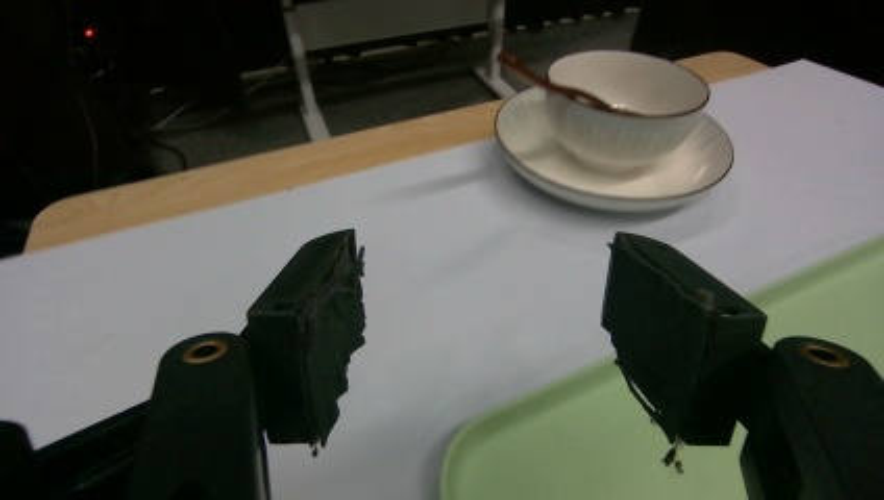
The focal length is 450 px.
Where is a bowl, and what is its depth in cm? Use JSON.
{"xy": [616, 140], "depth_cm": 31.0}
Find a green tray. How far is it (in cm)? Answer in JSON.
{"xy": [572, 442], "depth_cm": 20.9}
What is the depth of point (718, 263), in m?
0.296
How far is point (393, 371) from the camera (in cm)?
24.2
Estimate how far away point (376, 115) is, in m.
1.683
